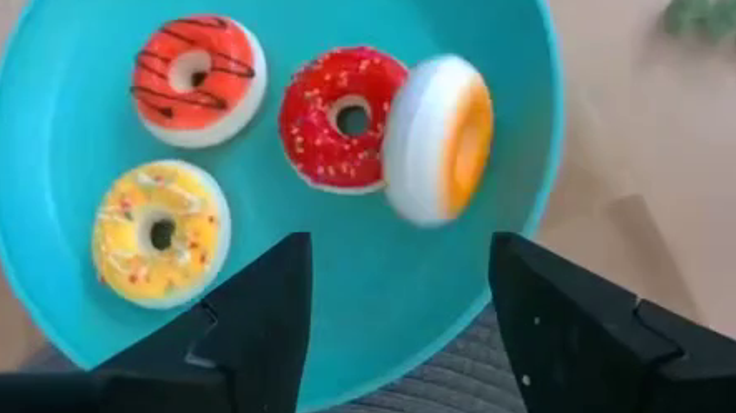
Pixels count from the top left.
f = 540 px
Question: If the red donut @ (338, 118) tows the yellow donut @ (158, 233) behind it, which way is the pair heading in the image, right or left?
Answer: Right

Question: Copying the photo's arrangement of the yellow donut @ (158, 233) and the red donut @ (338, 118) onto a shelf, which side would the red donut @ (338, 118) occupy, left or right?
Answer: Right

